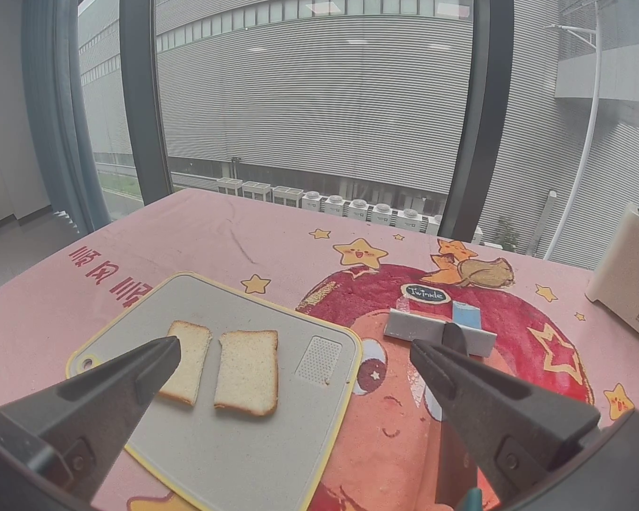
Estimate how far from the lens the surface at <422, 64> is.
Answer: 0.591 m
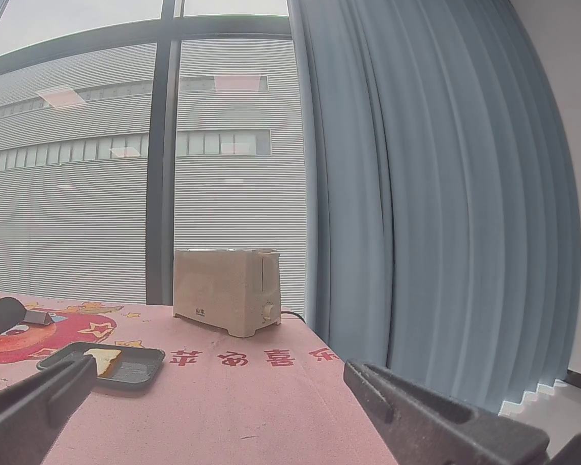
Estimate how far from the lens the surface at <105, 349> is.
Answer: 0.309 m
